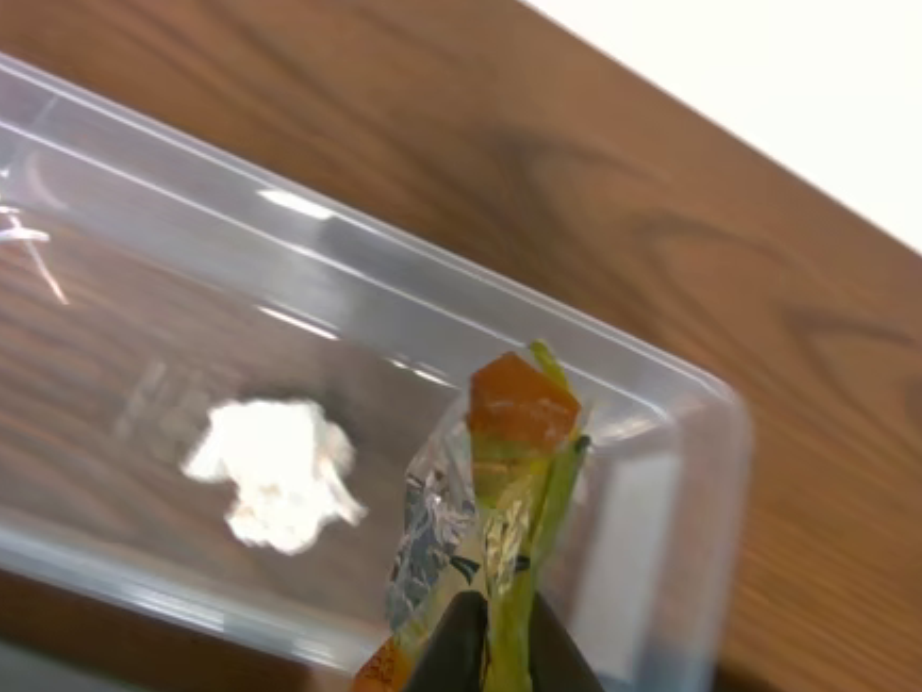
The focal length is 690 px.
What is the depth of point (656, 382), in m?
0.27
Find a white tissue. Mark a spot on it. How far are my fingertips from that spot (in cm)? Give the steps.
Where the fingertips would meet: pixel (495, 627), depth ≈ 9.5 cm
White tissue: pixel (271, 448), depth ≈ 25.6 cm
Forward = object depth - fingertip depth = 25.6 - 9.5 = 16.1 cm
Right of the fingertips ≈ -8.4 cm
Down from the fingertips ≈ -0.9 cm
Total distance = √(forward² + right² + down²) = √(16.1² + (-8.4)² + (-0.9)²) = 18.2 cm
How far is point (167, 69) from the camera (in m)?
0.32
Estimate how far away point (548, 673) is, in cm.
6.8
